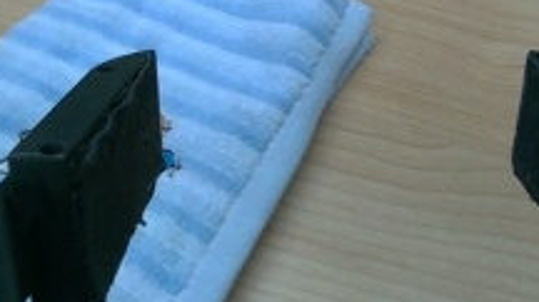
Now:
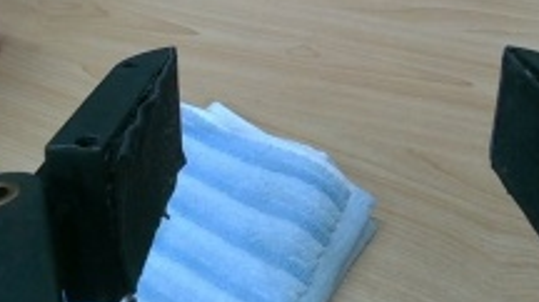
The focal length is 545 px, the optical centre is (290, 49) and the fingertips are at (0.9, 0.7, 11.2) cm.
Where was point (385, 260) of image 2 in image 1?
[385, 69]
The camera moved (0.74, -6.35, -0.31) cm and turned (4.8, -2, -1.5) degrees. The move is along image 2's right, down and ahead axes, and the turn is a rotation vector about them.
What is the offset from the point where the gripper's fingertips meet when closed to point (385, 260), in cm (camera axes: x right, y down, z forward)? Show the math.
In image 1: (385, 69)
Lens distortion: small
With the camera's turn undone = (385, 69) rotated by (-4.8, 2, 1.5) degrees = (404, 118)
Shift in y = 118 - 260 = -142 px
Pixels from centre = 118 - 49 = 69 px
Depth = (focal length * move down - pixels from centre * move ahead) / shift = (545 * (-6.35) - 69 * (-0.31)) / (-142) = (-3460.75 - (-21.39)) / (-142) = -3439.36 / (-142) = 24.2 cm
Right of the camera = (x - centre x) * depth / focal length = (385 - 290) * 24.2 / 545 = 4.2 cm
Down from the camera = (y - centre y) * depth / focal length = (260 - 49) * 24.2 / 545 = 9.4 cm
From the fingertips = (right, down, depth) - fingertips = (4.2, 9.4, 24.2) - (0.9, 0.7, 11.2) = (3.3, 8.7, 13.0) cm
Between the fingers? no
